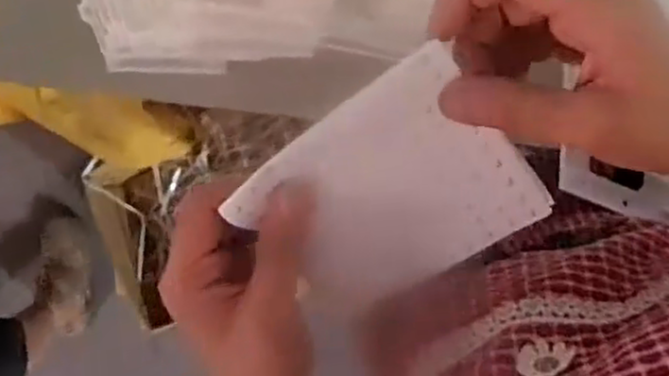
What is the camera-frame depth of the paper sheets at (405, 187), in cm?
34.8
